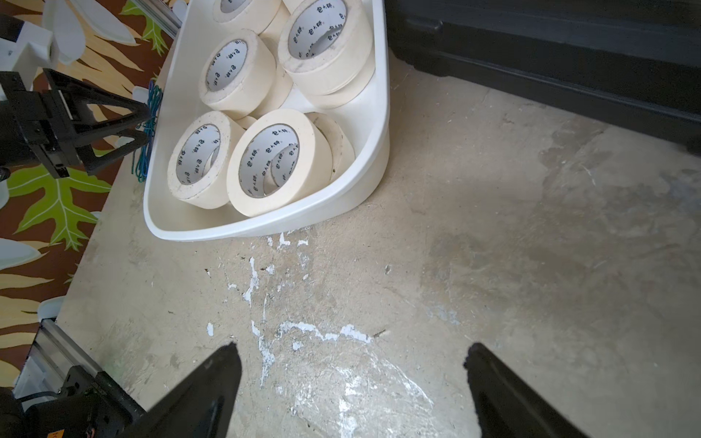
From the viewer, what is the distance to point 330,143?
0.261m

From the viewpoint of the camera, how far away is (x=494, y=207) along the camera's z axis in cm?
22.8

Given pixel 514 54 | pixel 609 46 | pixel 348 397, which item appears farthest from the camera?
pixel 348 397

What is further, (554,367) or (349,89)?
(349,89)

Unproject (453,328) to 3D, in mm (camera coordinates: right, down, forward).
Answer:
(92, 90, 216)

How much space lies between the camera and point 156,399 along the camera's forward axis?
0.338 metres

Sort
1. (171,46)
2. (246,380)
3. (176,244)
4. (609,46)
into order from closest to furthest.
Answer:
(609,46) < (246,380) < (176,244) < (171,46)

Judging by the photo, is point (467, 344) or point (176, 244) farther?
point (176, 244)

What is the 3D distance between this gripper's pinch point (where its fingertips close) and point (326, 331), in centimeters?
18.0

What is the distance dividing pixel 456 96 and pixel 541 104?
3.10 inches

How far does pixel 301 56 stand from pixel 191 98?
0.211 m

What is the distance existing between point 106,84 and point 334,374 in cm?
78.3

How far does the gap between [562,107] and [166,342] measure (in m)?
0.546

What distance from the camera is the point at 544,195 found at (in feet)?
0.702

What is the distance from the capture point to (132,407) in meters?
0.351

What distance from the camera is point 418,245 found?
247 millimetres

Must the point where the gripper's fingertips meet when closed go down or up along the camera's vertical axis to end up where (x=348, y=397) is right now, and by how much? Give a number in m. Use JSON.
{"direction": "down", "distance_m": 0.111}

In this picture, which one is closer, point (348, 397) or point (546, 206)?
point (546, 206)

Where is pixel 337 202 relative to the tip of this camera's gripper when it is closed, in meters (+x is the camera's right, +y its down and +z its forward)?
(-0.011, -0.065, 0.133)

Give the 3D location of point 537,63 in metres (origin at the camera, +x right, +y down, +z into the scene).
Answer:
(0.153, -0.117, 0.198)

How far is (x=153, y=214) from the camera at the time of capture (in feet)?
0.961

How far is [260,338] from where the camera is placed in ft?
0.964

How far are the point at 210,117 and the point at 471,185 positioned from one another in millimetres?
322

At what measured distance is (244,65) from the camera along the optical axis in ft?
1.024

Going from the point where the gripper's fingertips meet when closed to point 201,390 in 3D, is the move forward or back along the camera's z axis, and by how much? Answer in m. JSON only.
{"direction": "back", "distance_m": 0.021}

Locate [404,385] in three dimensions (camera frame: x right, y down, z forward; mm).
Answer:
(50, 139, 221)

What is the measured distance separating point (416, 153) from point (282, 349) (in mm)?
255
